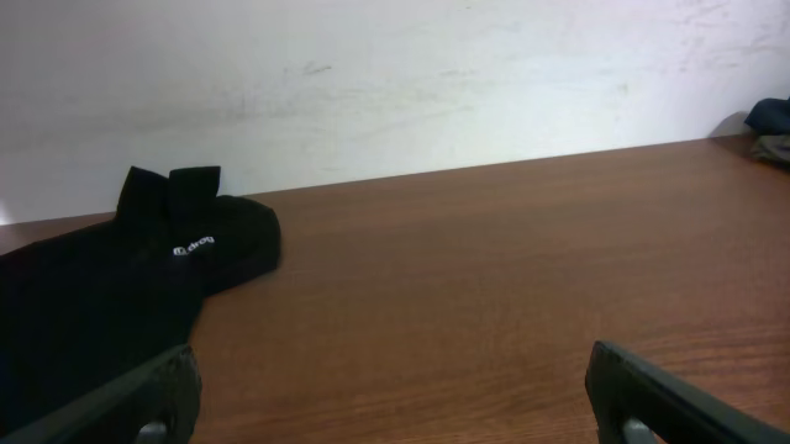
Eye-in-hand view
> Is the black fabric located at [103, 294] found on the right side of the jaws from the camera's view?
No
> How far forward is the black fabric located at [103, 294], measured from the fingertips along where the gripper points? Roughly is fine.
Around 261 mm
